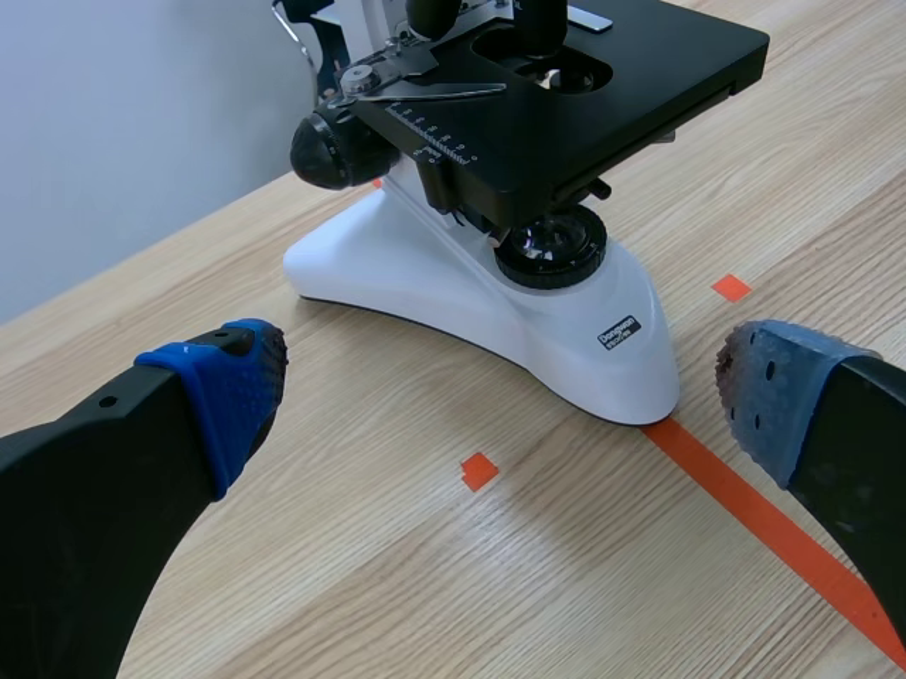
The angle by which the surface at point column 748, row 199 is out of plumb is 90°.
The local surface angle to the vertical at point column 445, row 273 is 62°.
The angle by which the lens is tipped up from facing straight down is 40°.
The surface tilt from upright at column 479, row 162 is 87°.
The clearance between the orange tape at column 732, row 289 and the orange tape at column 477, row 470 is 20 cm.
